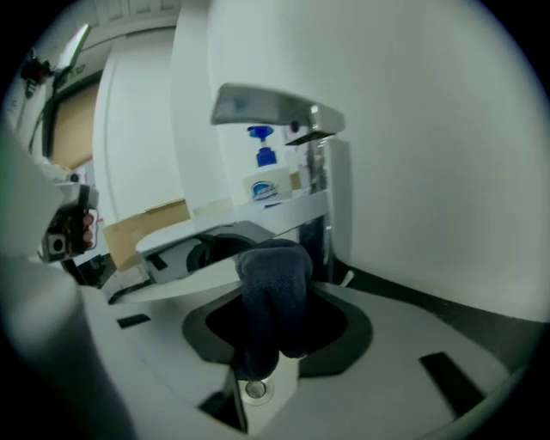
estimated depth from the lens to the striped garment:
no striped garment visible
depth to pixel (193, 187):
19.7in
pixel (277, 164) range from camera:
6.2in
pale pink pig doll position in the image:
not visible
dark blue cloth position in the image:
(273, 292)
